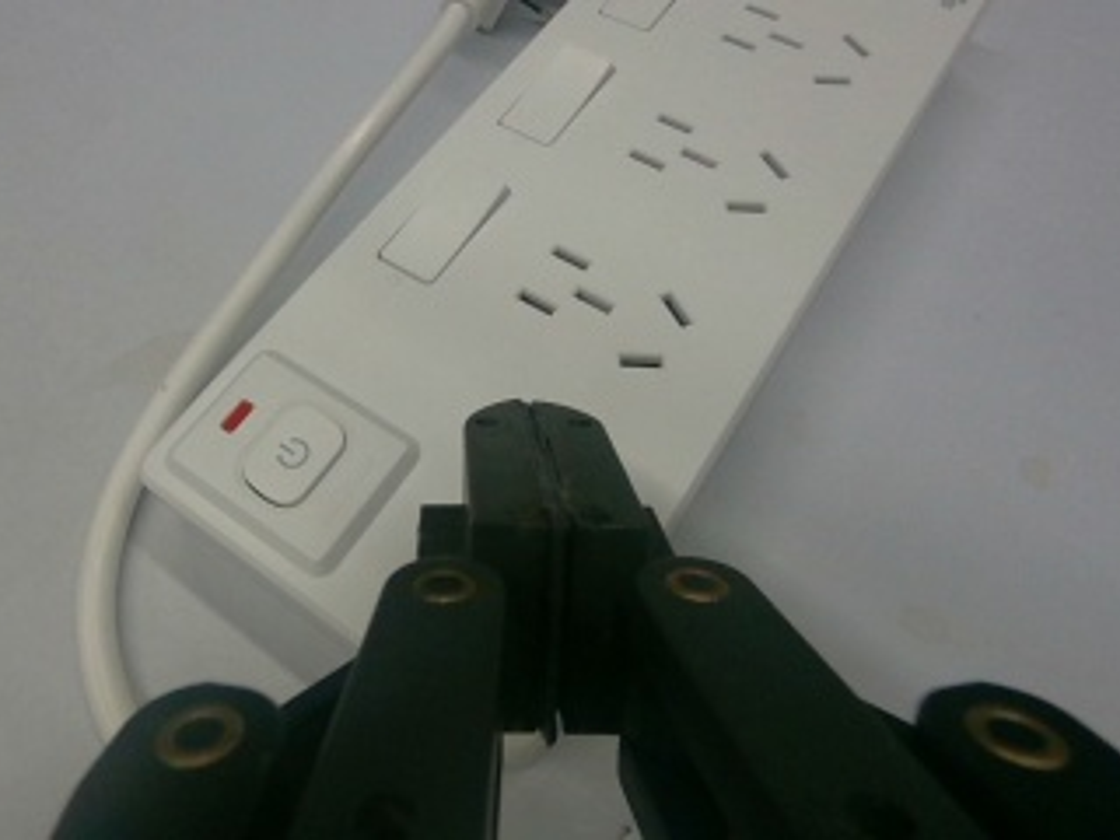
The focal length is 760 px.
Seen by the camera, which item is not farther left, the white button located at [292, 460] or the power strip located at [698, 211]? Answer: the power strip
Sweeping across the image from its right edge, which of the power strip located at [698, 211] or the white button located at [292, 460] would the gripper draw level with first? Answer: the power strip
